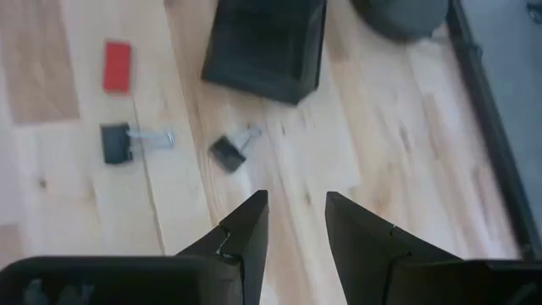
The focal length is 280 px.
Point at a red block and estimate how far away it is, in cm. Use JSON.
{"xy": [117, 49], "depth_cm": 24.9}
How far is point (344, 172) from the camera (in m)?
0.310
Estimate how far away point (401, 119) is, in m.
0.353
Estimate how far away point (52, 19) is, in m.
0.238
